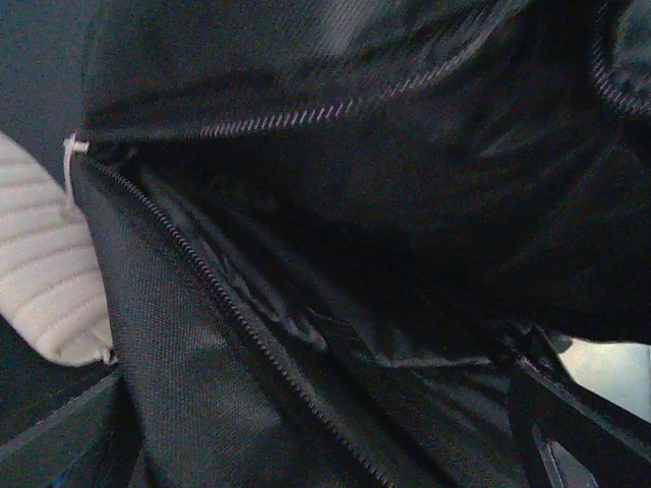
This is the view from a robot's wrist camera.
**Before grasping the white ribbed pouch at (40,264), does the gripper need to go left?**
Yep.

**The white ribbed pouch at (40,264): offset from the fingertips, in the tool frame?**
Left by 8.4 inches, down by 2.6 inches and forward by 7.1 inches.

